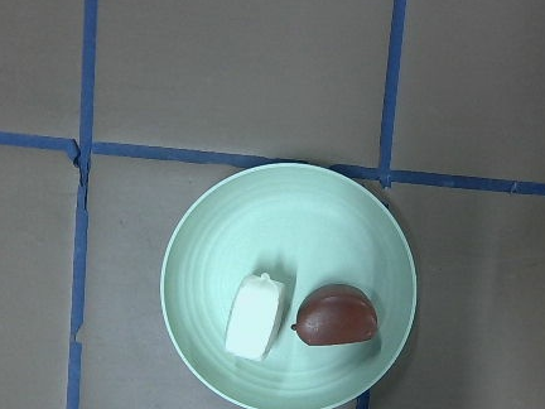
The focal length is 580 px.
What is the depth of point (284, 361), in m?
0.488
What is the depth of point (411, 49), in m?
0.469
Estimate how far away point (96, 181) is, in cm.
47.5
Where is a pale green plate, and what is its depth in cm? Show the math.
Pixel: (299, 222)
Endpoints: (199, 199), (378, 379)
Size in pixels = √((378 − 199)² + (379 − 199)²) = 254 px
True size ≈ 20.0 cm
Distance from the camera = focal length × true size ÷ size in pixels = 580 × 20.0 ÷ 254 = 45.7 cm
